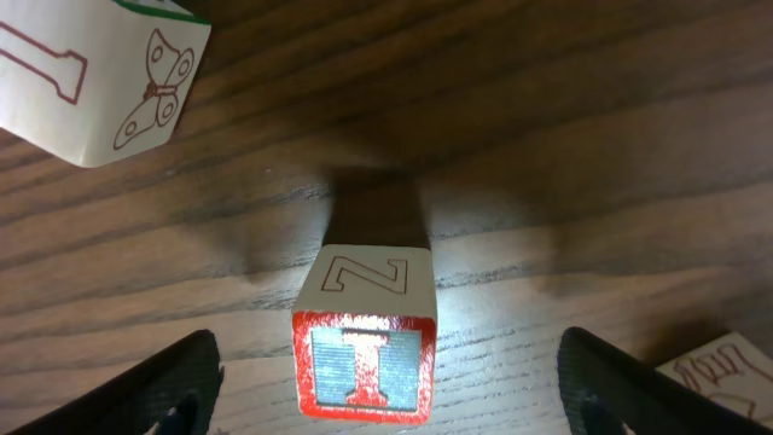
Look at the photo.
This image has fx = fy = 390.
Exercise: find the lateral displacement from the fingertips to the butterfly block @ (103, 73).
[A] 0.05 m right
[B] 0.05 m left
[B] 0.05 m left
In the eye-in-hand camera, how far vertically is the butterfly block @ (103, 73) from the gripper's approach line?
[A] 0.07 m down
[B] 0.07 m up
[B] 0.07 m up
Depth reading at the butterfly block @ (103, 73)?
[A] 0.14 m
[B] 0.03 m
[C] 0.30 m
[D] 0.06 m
[D] 0.06 m
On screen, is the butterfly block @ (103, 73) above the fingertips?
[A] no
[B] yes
[B] yes
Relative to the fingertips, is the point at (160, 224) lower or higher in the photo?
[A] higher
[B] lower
[A] higher
